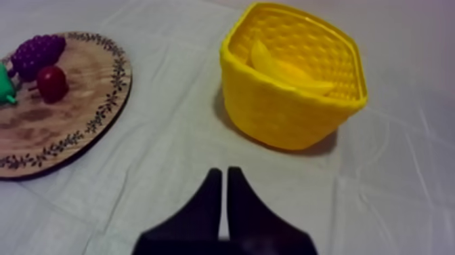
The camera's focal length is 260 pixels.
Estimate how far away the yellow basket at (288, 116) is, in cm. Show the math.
Physical span: about 16.4 cm
Edge pixels: (226, 37), (347, 118)
Span in pixels = sqrt((347 - 226)^2 + (118 - 37)^2) = 146 px
Distance from the camera = focal length * physical span / span in pixels = 260 * 16.4 / 146 = 29.2 cm
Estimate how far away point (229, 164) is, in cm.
31.1
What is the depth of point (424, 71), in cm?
55.5
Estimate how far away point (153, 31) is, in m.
0.459
